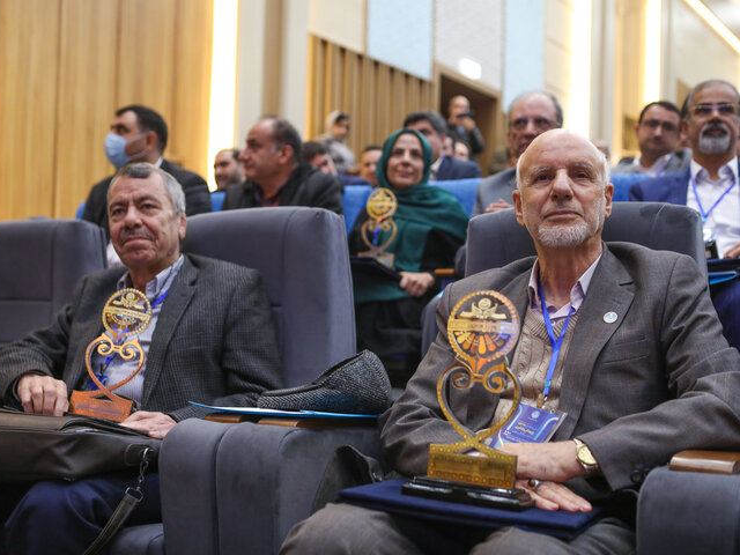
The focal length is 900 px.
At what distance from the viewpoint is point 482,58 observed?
31.0ft

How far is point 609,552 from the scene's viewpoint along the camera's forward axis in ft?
4.33

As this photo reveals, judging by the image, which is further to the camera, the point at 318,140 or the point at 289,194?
the point at 318,140

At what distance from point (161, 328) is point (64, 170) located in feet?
11.9

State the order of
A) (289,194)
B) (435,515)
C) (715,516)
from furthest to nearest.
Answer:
(289,194) → (435,515) → (715,516)

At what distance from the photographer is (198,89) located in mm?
6315

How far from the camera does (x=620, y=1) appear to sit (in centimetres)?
1220

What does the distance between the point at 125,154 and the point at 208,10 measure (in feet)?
8.23

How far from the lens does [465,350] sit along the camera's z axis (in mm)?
1518

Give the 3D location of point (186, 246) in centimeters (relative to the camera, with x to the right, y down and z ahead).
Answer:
(-51, -8, 250)

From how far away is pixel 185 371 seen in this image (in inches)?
84.5

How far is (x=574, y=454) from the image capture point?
1.47 m

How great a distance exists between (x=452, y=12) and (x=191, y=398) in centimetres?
734

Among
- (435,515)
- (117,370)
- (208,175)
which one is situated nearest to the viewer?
(435,515)

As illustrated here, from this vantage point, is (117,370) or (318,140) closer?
(117,370)

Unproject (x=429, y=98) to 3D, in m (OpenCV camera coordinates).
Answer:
(0.56, -1.69, 8.53)

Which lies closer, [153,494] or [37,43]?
[153,494]

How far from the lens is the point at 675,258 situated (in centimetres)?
169

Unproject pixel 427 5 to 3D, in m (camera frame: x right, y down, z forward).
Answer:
(0.53, -2.51, 8.29)

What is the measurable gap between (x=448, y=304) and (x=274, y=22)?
5.23 m

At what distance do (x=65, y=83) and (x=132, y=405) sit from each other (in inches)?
154

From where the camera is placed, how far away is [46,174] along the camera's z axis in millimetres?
5378

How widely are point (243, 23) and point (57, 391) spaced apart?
4.67m
